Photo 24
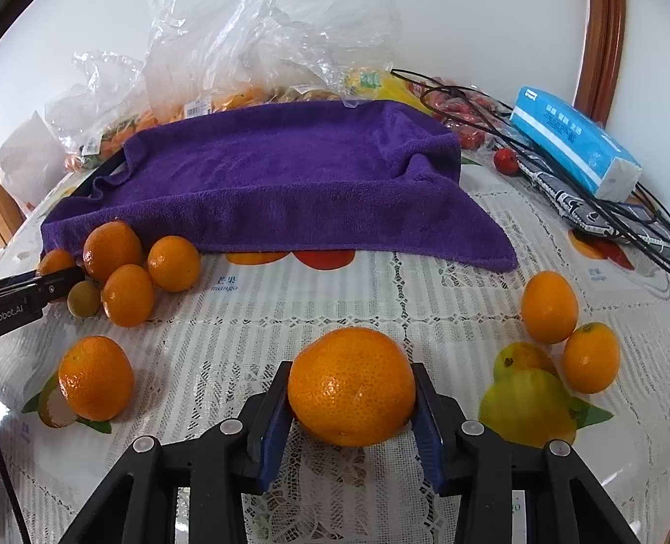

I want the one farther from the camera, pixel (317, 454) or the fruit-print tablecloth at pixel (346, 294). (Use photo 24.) Between pixel (317, 454) and the fruit-print tablecloth at pixel (346, 294), the greater distance from the camera belongs to the fruit-print tablecloth at pixel (346, 294).
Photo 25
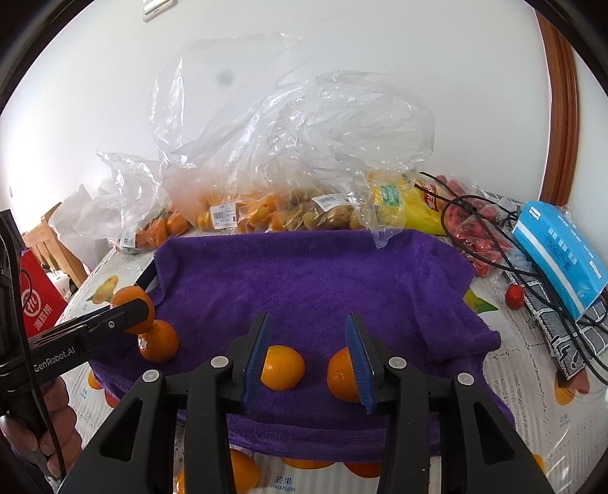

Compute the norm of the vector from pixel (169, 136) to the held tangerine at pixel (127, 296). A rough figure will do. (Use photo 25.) Measured in 3D, the distance from pixel (169, 136) to the held tangerine at pixel (127, 296) is 138 millimeters.
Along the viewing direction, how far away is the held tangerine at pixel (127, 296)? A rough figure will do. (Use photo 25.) The depth of the held tangerine at pixel (127, 296) is 147 millimeters.
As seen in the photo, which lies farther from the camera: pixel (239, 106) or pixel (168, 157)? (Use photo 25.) Of pixel (239, 106) and pixel (168, 157), the one sitting further away is pixel (239, 106).
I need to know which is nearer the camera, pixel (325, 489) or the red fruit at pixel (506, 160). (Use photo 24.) Of pixel (325, 489) and the red fruit at pixel (506, 160), the lower depth value goes to pixel (325, 489).
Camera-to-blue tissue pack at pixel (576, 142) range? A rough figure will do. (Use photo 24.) The estimated depth of the blue tissue pack at pixel (576, 142) from the camera is 210 millimeters.
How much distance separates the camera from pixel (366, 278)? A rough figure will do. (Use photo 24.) Pixel (366, 278) has a depth from the camera of 163 millimeters.
